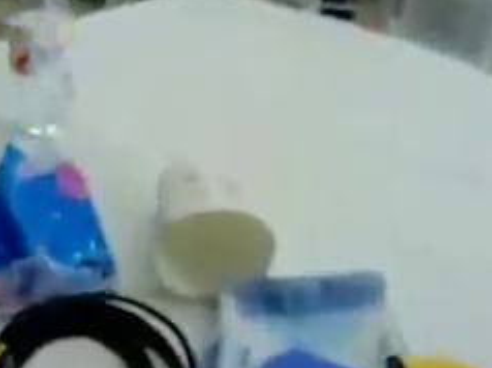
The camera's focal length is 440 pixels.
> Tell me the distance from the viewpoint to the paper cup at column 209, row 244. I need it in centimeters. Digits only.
24.4
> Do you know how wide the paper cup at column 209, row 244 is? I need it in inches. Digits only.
2.6
